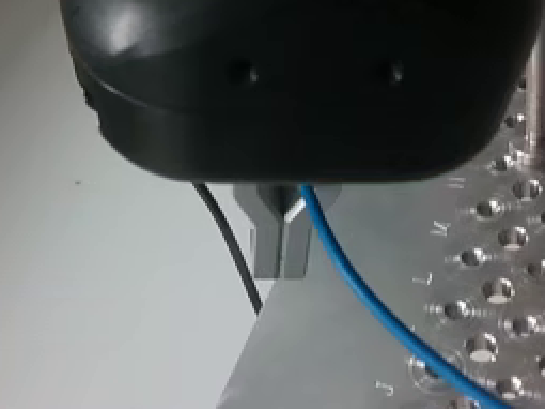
Input: Where along the depth axis is the surface at [41, 217], counting from the camera?
A. 2.9 metres
B. 0.3 metres
C. 1.3 metres
D. 0.6 metres
Output: C
Input: closer to camera: the surface at [67, 67] or the surface at [488, 153]?
A. the surface at [67, 67]
B. the surface at [488, 153]
Output: B
Input: How big is the depth gap between the surface at [5, 176] and the surface at [306, 375]?
A. 1.3 metres
B. 1.9 metres
C. 4.6 metres
D. 3.0 metres
Output: A
